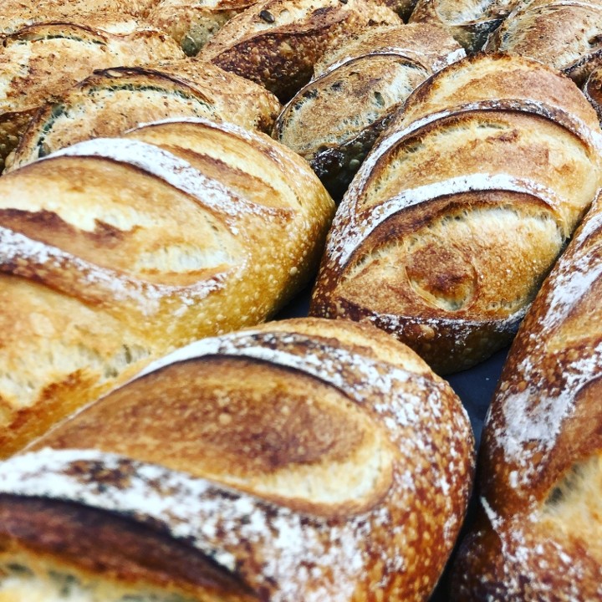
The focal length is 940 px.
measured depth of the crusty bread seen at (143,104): 81 cm
